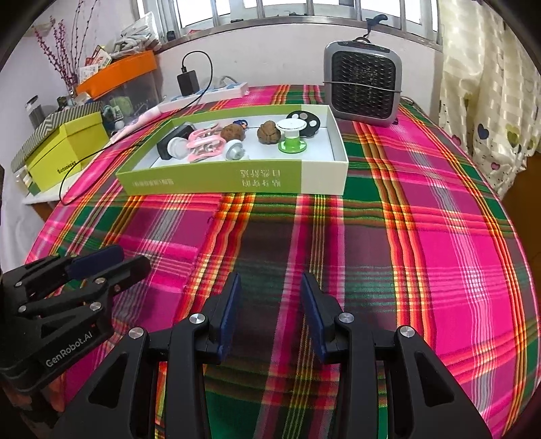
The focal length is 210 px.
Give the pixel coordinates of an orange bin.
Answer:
[118,73]

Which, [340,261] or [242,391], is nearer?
[242,391]

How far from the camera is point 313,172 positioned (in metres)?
0.158

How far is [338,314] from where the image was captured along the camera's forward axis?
82mm

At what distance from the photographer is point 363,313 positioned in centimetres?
11.0

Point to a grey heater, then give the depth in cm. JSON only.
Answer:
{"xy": [362, 88], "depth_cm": 22.5}

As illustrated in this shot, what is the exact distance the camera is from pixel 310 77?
487mm

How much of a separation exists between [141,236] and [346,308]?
0.180 m

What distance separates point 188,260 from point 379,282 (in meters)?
0.137

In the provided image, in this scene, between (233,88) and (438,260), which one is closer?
(438,260)

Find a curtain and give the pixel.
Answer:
(490, 84)

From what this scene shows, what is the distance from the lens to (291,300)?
122 mm

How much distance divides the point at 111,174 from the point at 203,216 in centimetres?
23.9

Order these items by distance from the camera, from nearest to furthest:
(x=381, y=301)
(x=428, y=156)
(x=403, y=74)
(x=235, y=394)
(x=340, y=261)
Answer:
(x=235, y=394) < (x=381, y=301) < (x=340, y=261) < (x=428, y=156) < (x=403, y=74)

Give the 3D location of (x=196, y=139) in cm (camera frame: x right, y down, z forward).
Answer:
(-9.4, -11.4, 24.3)

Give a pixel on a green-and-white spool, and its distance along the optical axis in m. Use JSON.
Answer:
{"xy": [291, 135], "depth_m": 0.209}

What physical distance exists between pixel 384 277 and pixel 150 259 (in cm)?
17.8

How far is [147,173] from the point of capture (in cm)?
17.7

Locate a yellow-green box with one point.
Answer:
(66,155)

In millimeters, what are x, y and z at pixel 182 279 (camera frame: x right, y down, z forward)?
(-63, 38, 137)

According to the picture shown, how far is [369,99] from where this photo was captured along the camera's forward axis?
0.231 meters

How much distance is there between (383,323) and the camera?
0.339 feet
